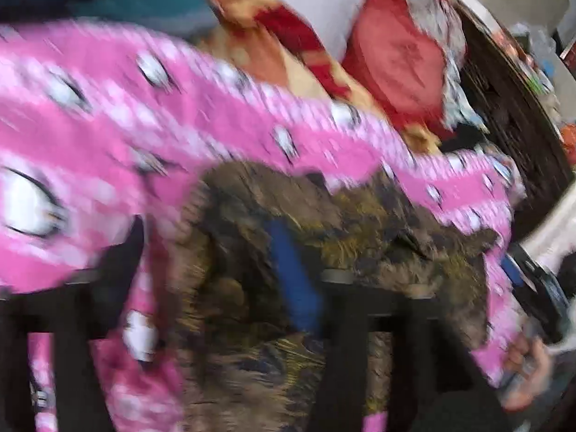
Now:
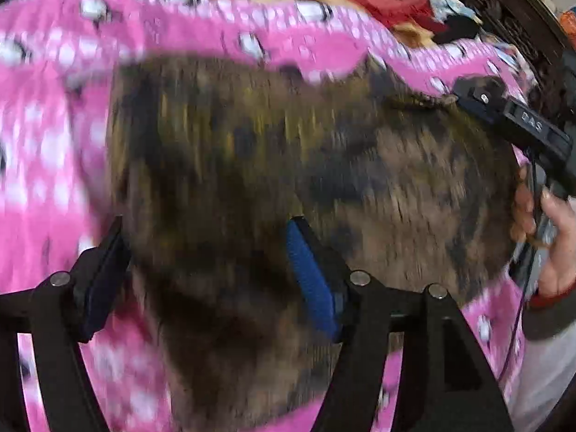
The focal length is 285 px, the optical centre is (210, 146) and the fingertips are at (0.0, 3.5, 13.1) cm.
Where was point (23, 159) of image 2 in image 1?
[84, 229]
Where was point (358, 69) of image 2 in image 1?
[370, 182]
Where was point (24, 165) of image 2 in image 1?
[84, 237]
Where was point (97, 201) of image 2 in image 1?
[156, 289]
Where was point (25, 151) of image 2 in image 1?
[88, 222]
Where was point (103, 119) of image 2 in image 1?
[171, 216]
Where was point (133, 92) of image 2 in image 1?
[210, 206]
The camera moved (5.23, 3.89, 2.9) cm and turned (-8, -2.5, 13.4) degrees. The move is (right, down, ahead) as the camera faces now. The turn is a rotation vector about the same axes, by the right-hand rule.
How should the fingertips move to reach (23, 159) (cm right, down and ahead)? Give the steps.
Same point in image 1: (84, 229)
Lens distortion: too large to triangulate
Estimated depth ≈ 14.3 cm
Right of the camera ≈ -11.1 cm
Down from the camera ≈ 0.8 cm
From the fingertips = (right, down, depth) − fingertips = (-11.1, 0.8, 14.3) − (0.0, 3.5, 13.1) = (-11.1, -2.7, 1.2) cm
Would the fingertips close on that exact spot? no
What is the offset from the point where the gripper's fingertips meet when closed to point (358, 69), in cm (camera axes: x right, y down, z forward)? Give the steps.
Same point in image 1: (370, 182)
Lens distortion: too large to triangulate
Estimated depth ≈ 29.3 cm
Right of the camera ≈ 17.3 cm
Down from the camera ≈ -8.9 cm
From the fingertips = (right, down, depth) − fingertips = (17.3, -8.9, 29.3) − (0.0, 3.5, 13.1) = (17.3, -12.4, 16.2) cm
Would the fingertips close on that exact spot? no
